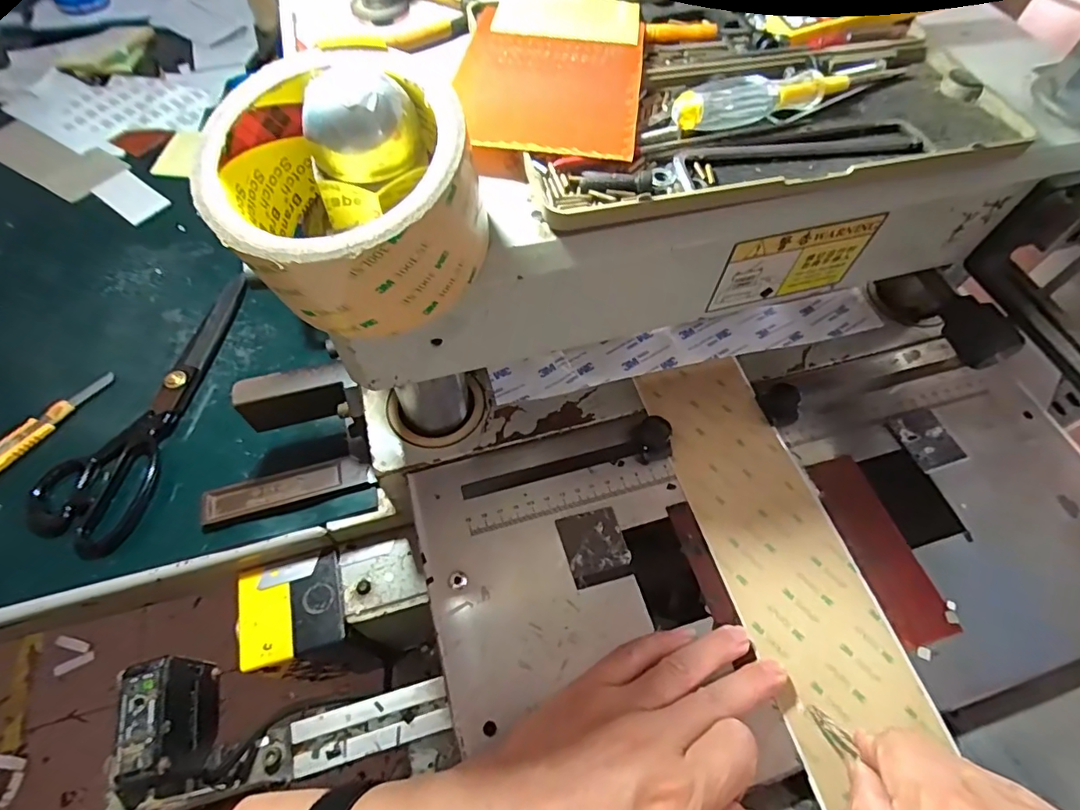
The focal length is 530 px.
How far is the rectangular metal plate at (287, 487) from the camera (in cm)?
39.4
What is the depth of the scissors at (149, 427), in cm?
43.0
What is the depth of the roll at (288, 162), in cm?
19.8
